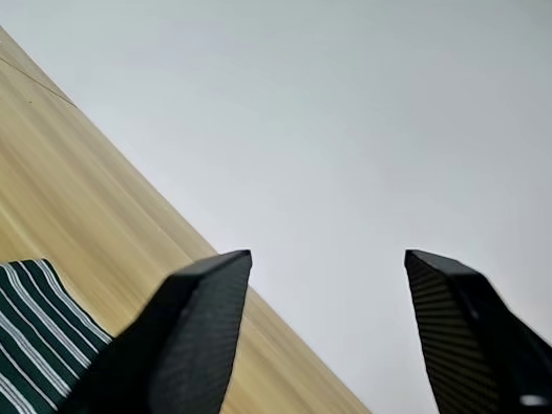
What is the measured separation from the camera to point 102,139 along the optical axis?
0.71m

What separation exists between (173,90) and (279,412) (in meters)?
0.63

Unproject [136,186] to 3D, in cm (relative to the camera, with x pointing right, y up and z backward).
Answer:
(-27.4, 4.0, -65.6)

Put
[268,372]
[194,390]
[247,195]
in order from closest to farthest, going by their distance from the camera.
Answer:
[194,390]
[268,372]
[247,195]

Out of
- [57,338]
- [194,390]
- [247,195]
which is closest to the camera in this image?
[194,390]

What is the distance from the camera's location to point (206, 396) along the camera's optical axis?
0.07m

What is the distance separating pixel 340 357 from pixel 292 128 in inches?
18.45

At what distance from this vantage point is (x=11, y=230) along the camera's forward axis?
339 mm

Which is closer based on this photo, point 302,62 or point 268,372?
point 268,372

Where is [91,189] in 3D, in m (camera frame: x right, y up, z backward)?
(-0.283, 0.026, -0.515)

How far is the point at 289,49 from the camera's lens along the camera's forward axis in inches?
25.73

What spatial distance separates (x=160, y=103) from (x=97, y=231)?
1.179 feet

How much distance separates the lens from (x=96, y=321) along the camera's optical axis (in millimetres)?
318

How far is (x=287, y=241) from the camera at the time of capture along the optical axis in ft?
2.06

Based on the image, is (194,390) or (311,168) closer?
(194,390)

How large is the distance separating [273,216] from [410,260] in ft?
1.79

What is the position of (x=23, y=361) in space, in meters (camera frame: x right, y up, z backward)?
(-0.190, -0.116, -0.241)

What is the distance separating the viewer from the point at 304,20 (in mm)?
651

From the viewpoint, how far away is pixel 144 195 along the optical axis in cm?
65.3

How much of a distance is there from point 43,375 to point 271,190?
0.46 m

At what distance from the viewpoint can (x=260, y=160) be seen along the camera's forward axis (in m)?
0.65

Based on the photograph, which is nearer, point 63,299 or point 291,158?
point 63,299

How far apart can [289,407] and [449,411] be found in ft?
1.52
